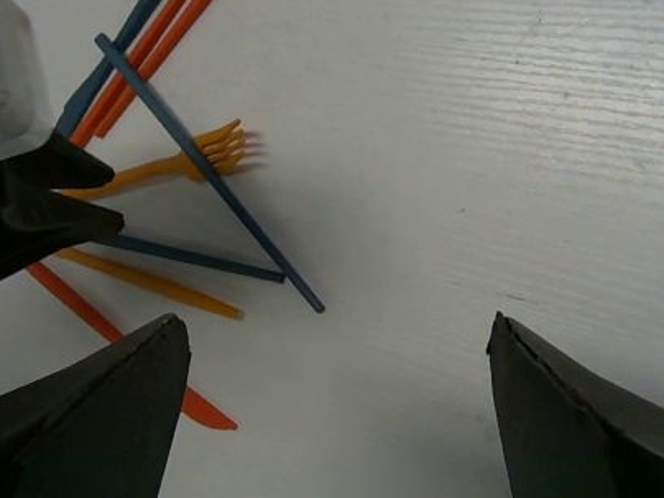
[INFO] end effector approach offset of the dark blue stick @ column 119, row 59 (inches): 8.2
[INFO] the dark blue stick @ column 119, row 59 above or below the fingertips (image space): above
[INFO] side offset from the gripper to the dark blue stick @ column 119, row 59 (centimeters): left by 12.3
